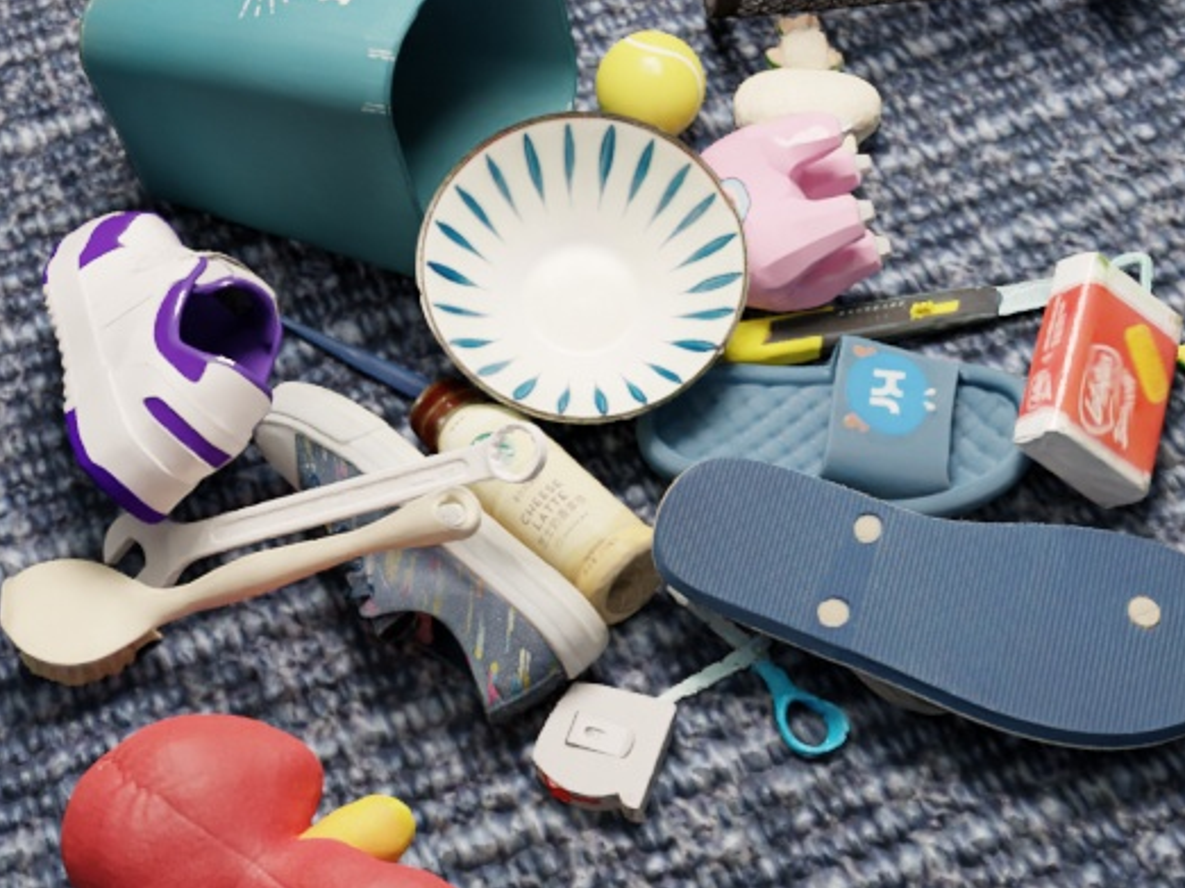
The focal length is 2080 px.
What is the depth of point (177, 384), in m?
1.073
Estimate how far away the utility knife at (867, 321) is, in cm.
115.8
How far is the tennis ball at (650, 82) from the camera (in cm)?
124.5
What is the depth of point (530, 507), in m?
1.062
